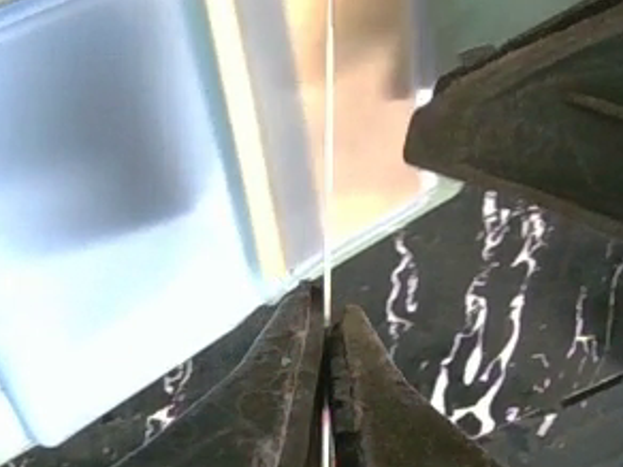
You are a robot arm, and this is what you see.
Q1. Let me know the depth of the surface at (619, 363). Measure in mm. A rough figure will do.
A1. About 390 mm

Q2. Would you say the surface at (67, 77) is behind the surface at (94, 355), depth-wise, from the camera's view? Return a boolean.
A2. False

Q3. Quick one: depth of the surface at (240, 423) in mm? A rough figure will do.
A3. About 92 mm

